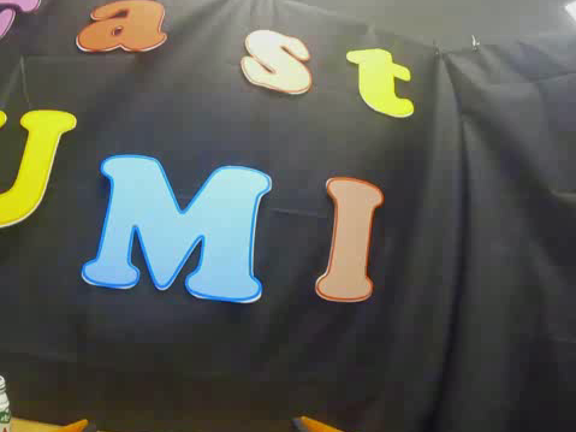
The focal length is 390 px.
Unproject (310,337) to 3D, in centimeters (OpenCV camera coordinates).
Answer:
(5.4, 28.4, 78.1)

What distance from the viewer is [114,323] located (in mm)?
662

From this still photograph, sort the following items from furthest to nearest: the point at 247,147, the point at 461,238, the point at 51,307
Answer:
1. the point at 461,238
2. the point at 247,147
3. the point at 51,307

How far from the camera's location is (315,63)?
87.9cm

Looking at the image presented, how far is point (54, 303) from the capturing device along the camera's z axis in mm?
630

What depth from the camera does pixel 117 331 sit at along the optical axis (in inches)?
26.02

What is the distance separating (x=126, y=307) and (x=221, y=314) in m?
0.185

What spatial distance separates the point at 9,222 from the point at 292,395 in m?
0.714

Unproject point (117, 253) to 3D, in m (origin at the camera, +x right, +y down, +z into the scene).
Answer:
(-0.315, 0.075, 0.680)

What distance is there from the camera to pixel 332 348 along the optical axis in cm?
79.5

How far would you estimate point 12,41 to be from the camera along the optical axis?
66.4cm

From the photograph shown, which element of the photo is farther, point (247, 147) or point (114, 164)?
point (247, 147)

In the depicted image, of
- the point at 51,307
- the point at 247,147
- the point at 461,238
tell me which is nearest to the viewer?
the point at 51,307

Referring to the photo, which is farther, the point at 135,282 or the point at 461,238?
the point at 461,238

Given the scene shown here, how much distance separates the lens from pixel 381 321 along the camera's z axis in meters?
0.841

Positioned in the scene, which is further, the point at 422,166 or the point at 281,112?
the point at 422,166

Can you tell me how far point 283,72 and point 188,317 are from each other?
0.637 meters

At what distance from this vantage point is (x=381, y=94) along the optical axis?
92.7 centimetres

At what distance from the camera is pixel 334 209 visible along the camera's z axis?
0.835 metres

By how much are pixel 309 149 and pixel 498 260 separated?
0.527 meters

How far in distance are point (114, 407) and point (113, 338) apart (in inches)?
6.68

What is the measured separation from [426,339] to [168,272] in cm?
60.9

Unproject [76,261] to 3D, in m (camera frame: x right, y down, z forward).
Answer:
(-0.392, 0.090, 0.655)
